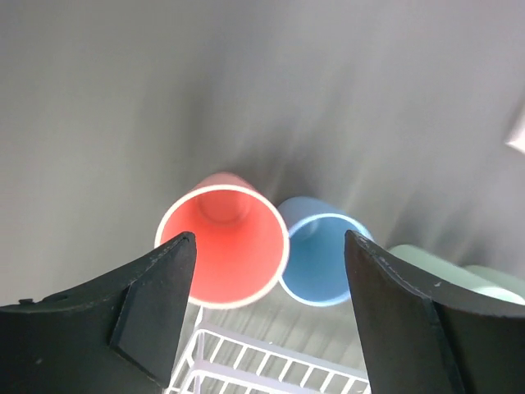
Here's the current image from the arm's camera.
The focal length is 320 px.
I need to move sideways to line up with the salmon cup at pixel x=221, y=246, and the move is 4 cm to the left.
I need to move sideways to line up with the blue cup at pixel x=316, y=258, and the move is 5 cm to the right.
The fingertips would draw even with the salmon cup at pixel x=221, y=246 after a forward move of 7 cm.
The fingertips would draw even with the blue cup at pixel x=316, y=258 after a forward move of 7 cm.
